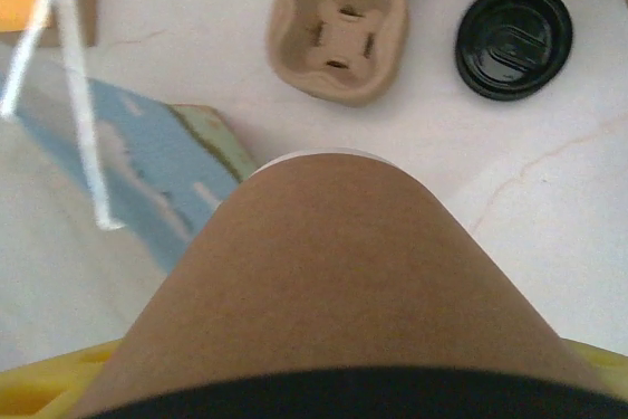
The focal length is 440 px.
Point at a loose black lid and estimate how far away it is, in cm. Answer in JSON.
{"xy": [513, 40], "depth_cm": 36.5}
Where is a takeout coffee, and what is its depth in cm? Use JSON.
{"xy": [325, 268], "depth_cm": 6.2}
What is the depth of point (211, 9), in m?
0.45
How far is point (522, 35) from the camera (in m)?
0.36
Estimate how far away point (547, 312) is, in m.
0.39
